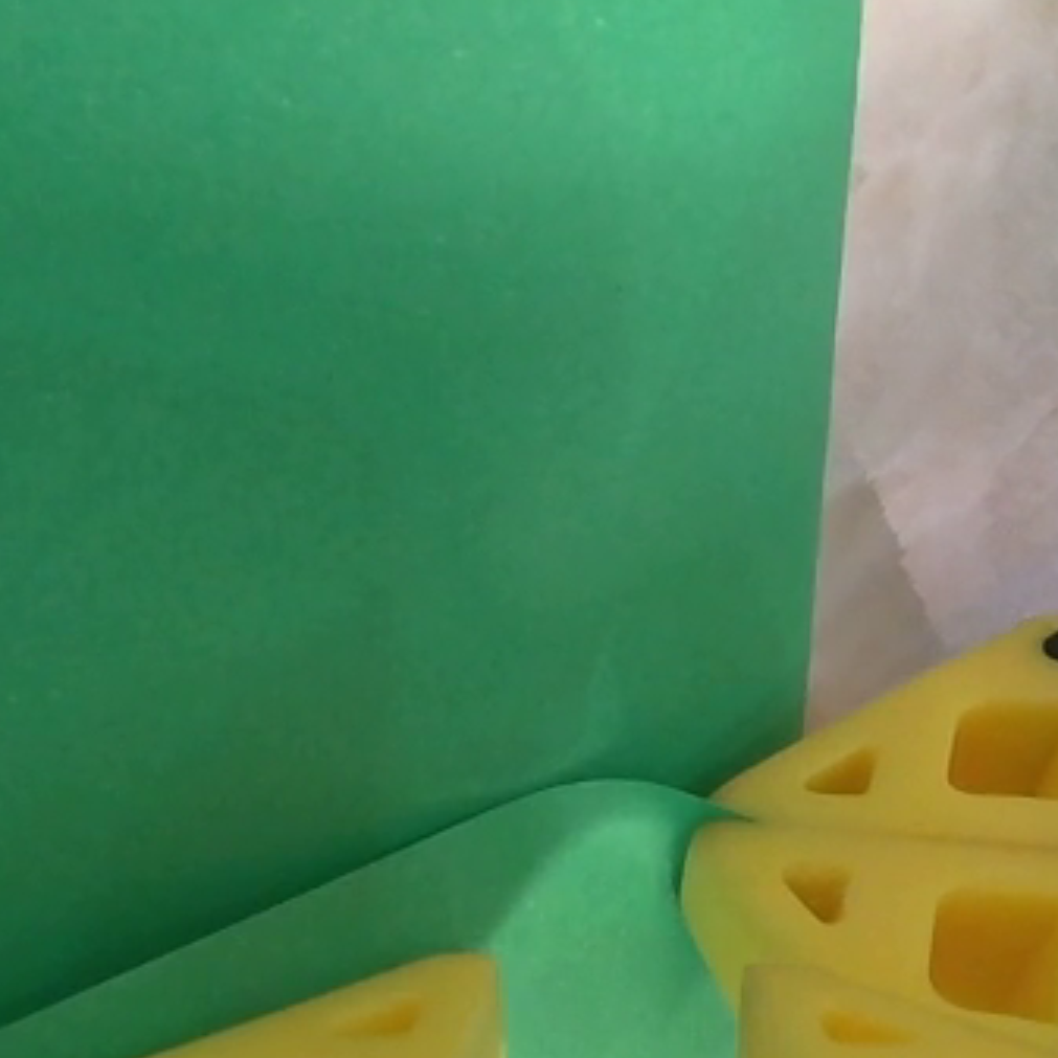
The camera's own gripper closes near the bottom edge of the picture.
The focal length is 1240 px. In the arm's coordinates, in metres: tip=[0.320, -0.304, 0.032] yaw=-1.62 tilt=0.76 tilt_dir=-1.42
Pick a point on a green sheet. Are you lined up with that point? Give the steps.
Green sheet: pixel (233, 259)
Spot straight below the gripper: (555, 970)
Gap right in the image ~ -0.018 m
Gap up in the image ~ 0.056 m
Image right, in the arm's axes = (cos(yaw), sin(yaw)) = (cos(-1.62), sin(-1.62)) = (-0.049, -0.999)
Image up, in the arm's axes = (-sin(yaw), cos(yaw)) = (0.999, -0.049)
Move = gap right * image right + gap up * image up = -0.018 * (-0.049, -0.999) + 0.056 * (0.999, -0.049) = (0.057, 0.015) m
Goal = tip + move = (0.320, -0.304) + (0.057, 0.015) = (0.377, -0.289) m
Length of the move = sqrt(0.057**2 + 0.015**2) = 0.059 m
Lined up (within 0.02 m)? 0.059 >= 0.02, so no
